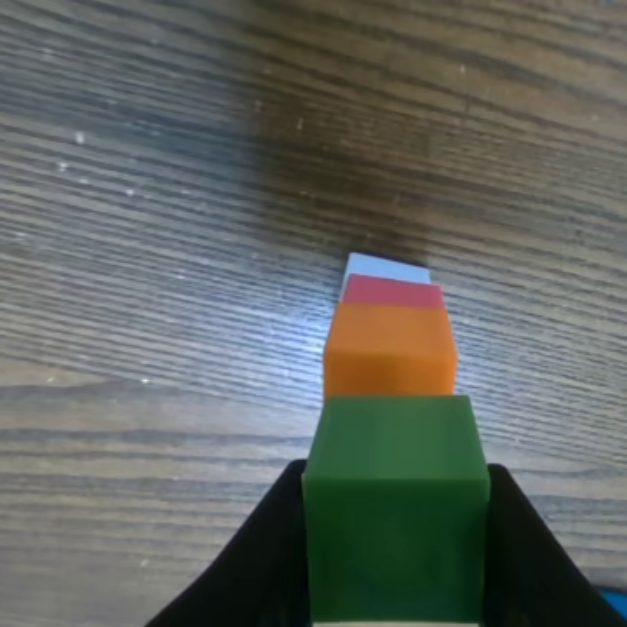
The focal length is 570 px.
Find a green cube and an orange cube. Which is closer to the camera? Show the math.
Green cube: pixel (396, 469), depth ≈ 8.5 cm
Orange cube: pixel (391, 354), depth ≈ 11.8 cm
Compare the depths: 8.5 < 11.8
Closer: green cube
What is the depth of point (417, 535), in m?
0.084
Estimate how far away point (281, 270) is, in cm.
18.2
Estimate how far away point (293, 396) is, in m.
0.199
